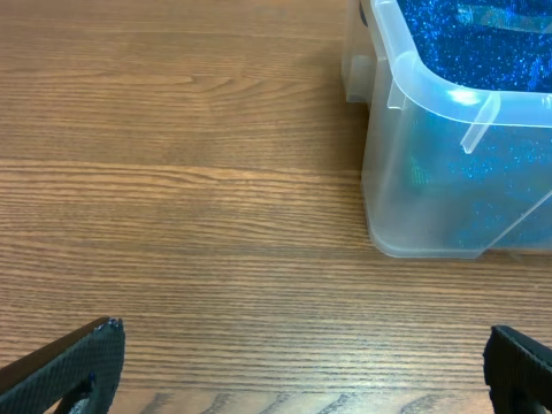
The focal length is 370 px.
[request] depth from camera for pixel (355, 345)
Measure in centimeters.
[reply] 20.8 centimetres
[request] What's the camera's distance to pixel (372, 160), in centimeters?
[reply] 23.0 centimetres
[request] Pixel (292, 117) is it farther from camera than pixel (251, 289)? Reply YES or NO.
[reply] YES
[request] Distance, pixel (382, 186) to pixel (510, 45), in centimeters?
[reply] 11.1 centimetres
